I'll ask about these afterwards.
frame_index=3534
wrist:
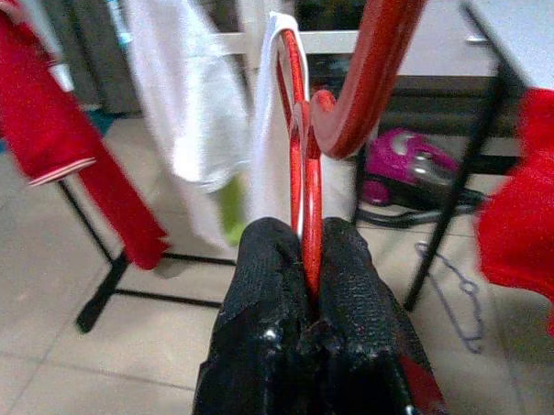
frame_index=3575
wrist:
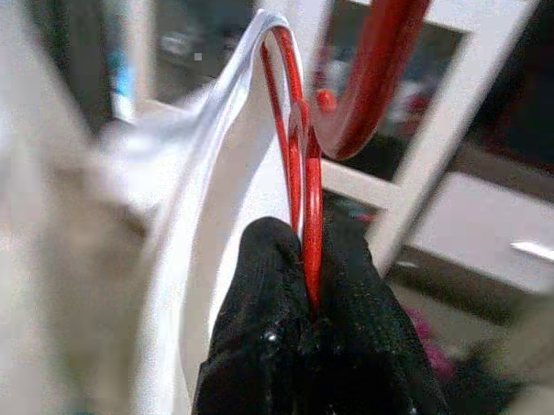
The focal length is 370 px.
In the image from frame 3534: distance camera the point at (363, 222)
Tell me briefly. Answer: About 119.0 centimeters.
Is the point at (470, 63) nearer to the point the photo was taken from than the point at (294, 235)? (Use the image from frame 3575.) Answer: No.
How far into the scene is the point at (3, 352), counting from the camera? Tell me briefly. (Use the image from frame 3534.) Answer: Estimated at 96.5 centimeters.
